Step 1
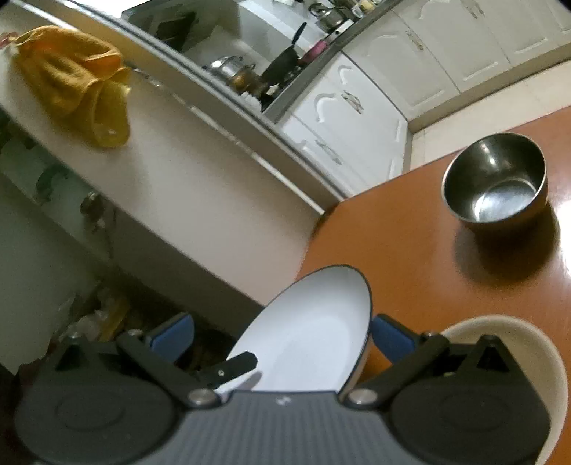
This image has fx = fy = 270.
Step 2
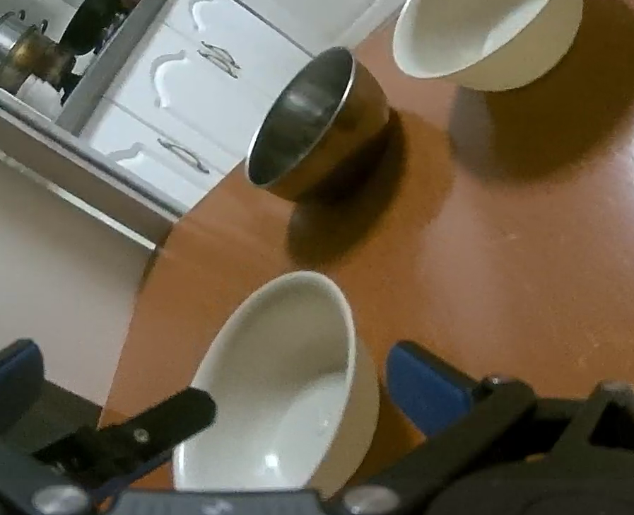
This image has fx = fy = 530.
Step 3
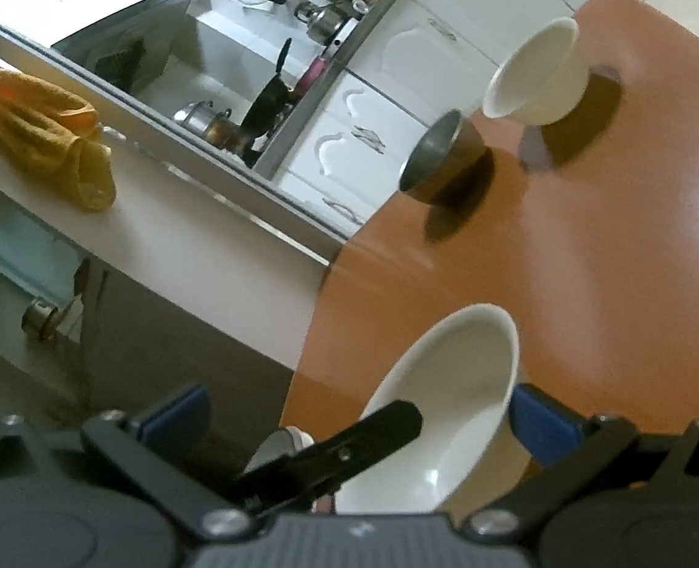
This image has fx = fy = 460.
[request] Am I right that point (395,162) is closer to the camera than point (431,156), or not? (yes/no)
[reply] No.
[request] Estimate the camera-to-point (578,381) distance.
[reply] 0.183 meters.
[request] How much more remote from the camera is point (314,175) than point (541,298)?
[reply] 0.923 meters.
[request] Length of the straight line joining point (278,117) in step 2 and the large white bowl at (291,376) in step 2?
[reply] 0.168 meters.
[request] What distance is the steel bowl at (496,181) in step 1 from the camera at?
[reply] 0.186 meters.
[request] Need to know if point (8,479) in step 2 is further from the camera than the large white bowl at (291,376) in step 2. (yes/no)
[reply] No.
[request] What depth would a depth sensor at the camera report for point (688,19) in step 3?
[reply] 0.887 meters.
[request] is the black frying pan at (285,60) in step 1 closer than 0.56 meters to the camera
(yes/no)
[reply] No.
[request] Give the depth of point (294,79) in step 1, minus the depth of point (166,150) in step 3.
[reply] 0.348 meters.
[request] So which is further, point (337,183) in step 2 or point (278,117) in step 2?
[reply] Point (278,117) in step 2.
